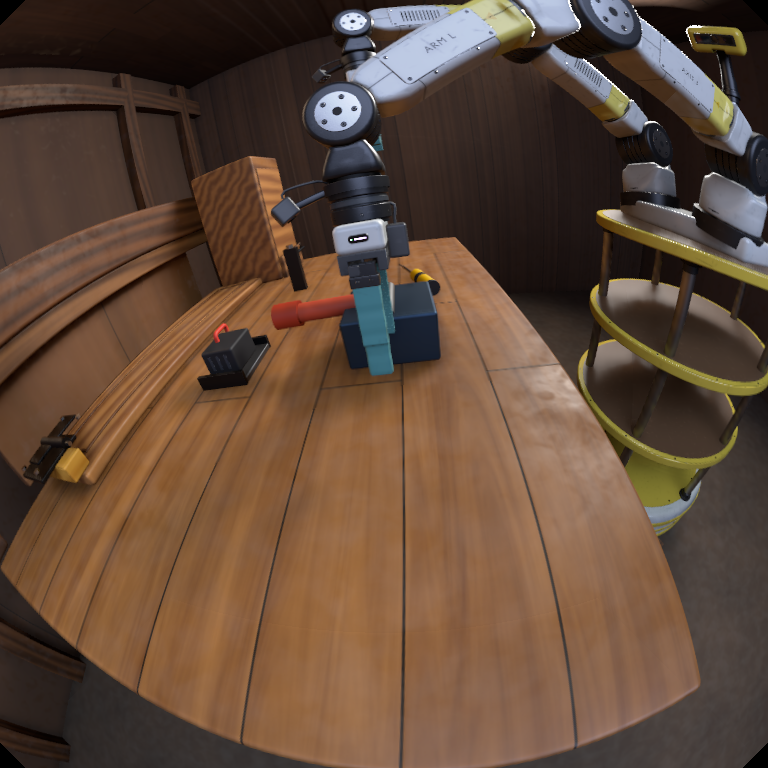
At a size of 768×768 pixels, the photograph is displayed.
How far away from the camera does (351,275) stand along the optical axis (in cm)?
27.4

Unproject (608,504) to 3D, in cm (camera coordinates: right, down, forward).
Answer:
(21.2, 11.4, 23.2)

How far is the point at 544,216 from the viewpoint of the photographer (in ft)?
6.501

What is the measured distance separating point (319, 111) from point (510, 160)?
2.269m

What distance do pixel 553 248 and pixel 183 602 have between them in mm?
2785

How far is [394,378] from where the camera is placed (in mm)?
449

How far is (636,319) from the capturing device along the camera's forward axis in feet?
1.873

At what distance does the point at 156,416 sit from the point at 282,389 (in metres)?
0.263

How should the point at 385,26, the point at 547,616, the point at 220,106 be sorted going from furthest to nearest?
the point at 220,106 > the point at 385,26 > the point at 547,616

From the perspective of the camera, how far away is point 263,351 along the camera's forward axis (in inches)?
22.45

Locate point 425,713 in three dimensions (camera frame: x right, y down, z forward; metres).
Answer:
(0.028, 0.225, 0.130)

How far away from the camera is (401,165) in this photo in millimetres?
1848

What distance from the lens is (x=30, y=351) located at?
360 millimetres

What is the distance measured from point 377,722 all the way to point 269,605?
13.3 centimetres

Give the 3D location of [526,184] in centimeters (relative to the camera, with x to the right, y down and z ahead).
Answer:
(105.1, -147.2, 185.0)

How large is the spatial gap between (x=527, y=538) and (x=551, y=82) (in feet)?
9.129

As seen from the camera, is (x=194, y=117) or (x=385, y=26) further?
(x=194, y=117)

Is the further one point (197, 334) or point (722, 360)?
point (197, 334)

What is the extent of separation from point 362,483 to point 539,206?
8.161ft

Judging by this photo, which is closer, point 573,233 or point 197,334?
point 197,334

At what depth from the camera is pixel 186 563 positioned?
0.246 meters

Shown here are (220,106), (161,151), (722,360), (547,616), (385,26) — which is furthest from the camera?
(220,106)

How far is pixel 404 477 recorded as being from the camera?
1.014 feet
